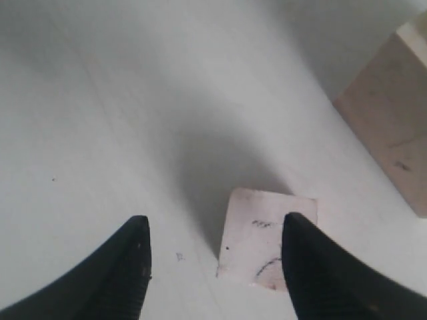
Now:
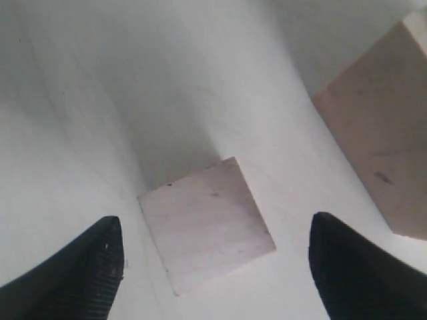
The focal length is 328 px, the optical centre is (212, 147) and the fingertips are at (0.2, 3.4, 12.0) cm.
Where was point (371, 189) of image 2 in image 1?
[394, 178]
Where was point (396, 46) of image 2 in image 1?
[394, 52]
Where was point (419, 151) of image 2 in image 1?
out of view
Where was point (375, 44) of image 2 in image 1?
[378, 52]
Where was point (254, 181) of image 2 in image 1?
[292, 178]
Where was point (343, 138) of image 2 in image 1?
[364, 135]
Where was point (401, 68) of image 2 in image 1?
[401, 70]
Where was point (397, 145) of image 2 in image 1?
[409, 134]
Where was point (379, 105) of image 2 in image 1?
[389, 102]
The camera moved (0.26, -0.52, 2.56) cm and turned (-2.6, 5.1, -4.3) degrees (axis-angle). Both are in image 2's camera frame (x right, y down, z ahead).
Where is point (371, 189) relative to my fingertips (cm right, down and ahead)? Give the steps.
In image 1: (394, 178)
Lens distortion: small, but the point shifts too little to triangulate reliably
Depth: about 16.0 cm
Right of the camera = (x - centre x) * depth / focal length = (371 - 212) * 16.0 / 328 = 7.8 cm
Down from the camera = (y - centre y) * depth / focal length = (189 - 147) * 16.0 / 328 = 2.0 cm
From the fingertips = (right, down, depth) - fingertips = (7.8, 2.0, 16.0) - (0.2, 3.4, 12.0) = (7.6, -1.4, 4.0) cm
Is that point where the fingertips would close? no
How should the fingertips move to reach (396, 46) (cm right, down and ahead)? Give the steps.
In image 1: (394, 52)
Lens distortion: small
Corrected for the turn = (394, 52) rotated by (2.6, -5.1, 4.3) degrees = (366, 53)
Parallax in x = 366 - 396 = -30 px
Pixels from centre = 366 - 212 = 154 px
Depth = (focal length * move right - pixels from centre * move ahead) / parallax = (328 * 0.26 - 154 * 2.56) / (-30) = (85.28 - 394.24) / (-30) = -308.96 / (-30) = 10.3 cm
Right of the camera = (x - centre x) * depth / focal length = (396 - 212) * 10.3 / 328 = 5.8 cm
Down from the camera = (y - centre y) * depth / focal length = (46 - 147) * 10.3 / 328 = -3.2 cm
From the fingertips = (right, down, depth) - fingertips = (5.8, -3.2, 10.3) - (0.2, 3.4, 12.0) = (5.6, -6.6, -1.7) cm
Is that point where the fingertips would close? no
